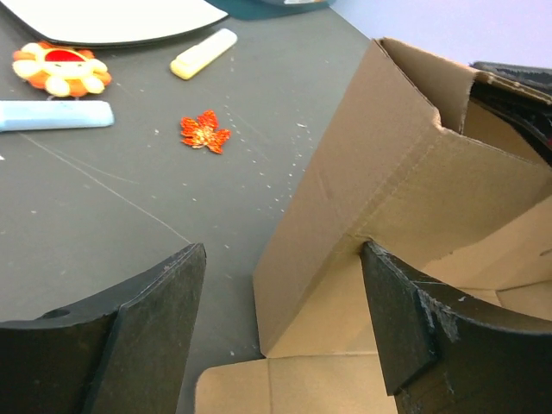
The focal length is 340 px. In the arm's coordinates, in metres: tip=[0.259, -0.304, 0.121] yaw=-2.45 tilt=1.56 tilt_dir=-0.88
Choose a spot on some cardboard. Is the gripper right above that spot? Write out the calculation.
Cardboard: at (418, 172)
Spot straight below the gripper: (227, 330)
Offset right in the picture: about 0.026 m
Offset up in the picture: about 0.002 m
Picture right, in the arm's axes = (cos(yaw), sin(yaw)) = (cos(-2.45), sin(-2.45)) = (-0.770, -0.638)
Picture up, in the arm's axes = (-sin(yaw), cos(yaw)) = (0.638, -0.770)
Move = offset right * picture right + offset up * picture up = 0.026 * (-0.770, -0.638) + 0.002 * (0.638, -0.770) = (-0.019, -0.018) m
New position = tip + move = (0.259, -0.304) + (-0.019, -0.018) = (0.240, -0.322) m
Distance to move = sqrt((-0.019)^2 + (-0.018)^2) = 0.026 m
Lined up (within 0.02 m)? 0.026 >= 0.02, so no
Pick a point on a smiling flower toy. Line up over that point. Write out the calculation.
Smiling flower toy: at (64, 71)
Spot straight below the gripper: (227, 330)
Offset right in the picture: about -0.164 m
Offset up in the picture: about 0.178 m
Picture right, in the arm's axes = (cos(yaw), sin(yaw)) = (cos(-2.45), sin(-2.45)) = (-0.770, -0.638)
Picture up, in the arm's axes = (-sin(yaw), cos(yaw)) = (0.638, -0.770)
Move = offset right * picture right + offset up * picture up = -0.164 * (-0.770, -0.638) + 0.178 * (0.638, -0.770) = (0.240, -0.032) m
New position = tip + move = (0.259, -0.304) + (0.240, -0.032) = (0.499, -0.336) m
Distance to move = sqrt(0.240^2 + (-0.032)^2) = 0.242 m
Lined up before moving (within 0.02 m)? 0.242 >= 0.02, so no
